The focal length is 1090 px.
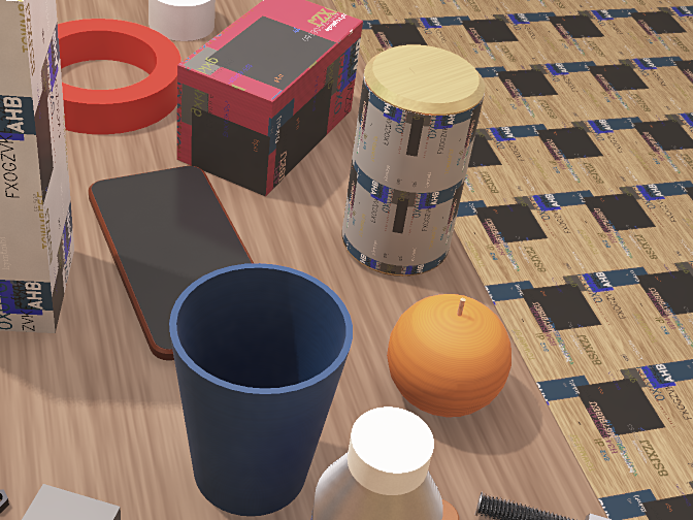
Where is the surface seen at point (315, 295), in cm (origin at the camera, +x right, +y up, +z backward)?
(-1.4, -1.6, -48.6)

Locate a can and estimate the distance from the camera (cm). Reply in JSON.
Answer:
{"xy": [410, 158], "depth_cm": 58.1}

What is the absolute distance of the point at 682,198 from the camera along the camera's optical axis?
216.4 centimetres

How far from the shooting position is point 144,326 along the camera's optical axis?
1.901ft

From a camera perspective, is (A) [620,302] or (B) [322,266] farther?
(A) [620,302]

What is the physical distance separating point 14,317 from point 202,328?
13.4cm

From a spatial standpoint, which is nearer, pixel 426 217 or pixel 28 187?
pixel 28 187

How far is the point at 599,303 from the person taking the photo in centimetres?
190.2

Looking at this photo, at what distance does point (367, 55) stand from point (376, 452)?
2128 millimetres

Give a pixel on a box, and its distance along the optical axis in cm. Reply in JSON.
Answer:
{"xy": [266, 91], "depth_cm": 64.3}

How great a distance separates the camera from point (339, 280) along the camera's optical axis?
63.4 cm

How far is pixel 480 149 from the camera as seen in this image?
87.26 inches

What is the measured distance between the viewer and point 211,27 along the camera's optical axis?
823mm

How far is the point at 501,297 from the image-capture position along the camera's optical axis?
1.886 meters

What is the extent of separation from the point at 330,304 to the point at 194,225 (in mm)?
188

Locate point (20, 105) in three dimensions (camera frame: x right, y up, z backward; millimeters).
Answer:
(-145, 68, -482)

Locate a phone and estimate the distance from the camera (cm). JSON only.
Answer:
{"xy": [164, 240], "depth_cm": 63.1}

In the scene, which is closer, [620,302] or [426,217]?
[426,217]

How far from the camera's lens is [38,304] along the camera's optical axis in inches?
22.16

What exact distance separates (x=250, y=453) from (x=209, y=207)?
8.98 inches
